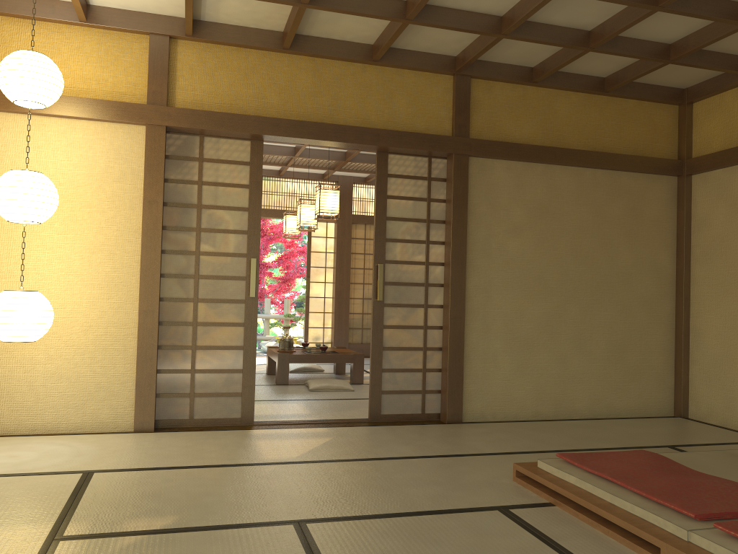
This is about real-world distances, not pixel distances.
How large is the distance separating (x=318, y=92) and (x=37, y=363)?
9.43 feet

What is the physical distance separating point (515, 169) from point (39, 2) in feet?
12.6

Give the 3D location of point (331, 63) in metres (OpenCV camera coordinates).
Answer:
(-0.30, -1.70, 5.09)

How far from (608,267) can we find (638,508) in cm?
333

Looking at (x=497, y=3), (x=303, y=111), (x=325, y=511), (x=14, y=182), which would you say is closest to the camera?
(x=325, y=511)

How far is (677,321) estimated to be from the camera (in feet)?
19.4

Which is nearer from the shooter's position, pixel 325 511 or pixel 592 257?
pixel 325 511

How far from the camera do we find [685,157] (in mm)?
5906

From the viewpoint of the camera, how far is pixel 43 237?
4491mm

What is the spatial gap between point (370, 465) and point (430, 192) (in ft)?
8.16

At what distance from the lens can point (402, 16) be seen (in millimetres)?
4332

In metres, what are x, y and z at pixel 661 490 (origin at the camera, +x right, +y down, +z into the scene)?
(1.33, 0.97, 2.91)

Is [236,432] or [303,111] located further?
[303,111]

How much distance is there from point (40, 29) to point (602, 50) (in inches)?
160

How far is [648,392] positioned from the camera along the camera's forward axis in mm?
5854

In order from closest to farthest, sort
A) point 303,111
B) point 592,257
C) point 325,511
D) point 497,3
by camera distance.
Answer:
point 325,511
point 497,3
point 303,111
point 592,257

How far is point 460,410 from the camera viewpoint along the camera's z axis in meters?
5.28

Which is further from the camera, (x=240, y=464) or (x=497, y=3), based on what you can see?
(x=497, y=3)

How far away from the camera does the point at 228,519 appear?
287 centimetres

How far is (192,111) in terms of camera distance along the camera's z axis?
4719mm

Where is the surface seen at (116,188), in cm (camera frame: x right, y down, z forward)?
(-183, -64, 463)

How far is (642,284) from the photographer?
5857 millimetres

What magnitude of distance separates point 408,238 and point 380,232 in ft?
0.81
